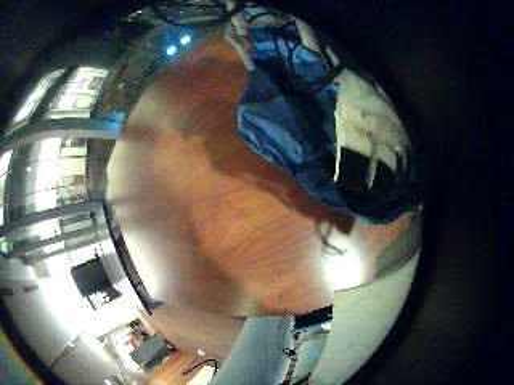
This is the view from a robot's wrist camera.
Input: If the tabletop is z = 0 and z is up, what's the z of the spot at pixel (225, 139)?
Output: 0.0 inches
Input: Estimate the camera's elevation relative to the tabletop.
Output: 5.9 inches
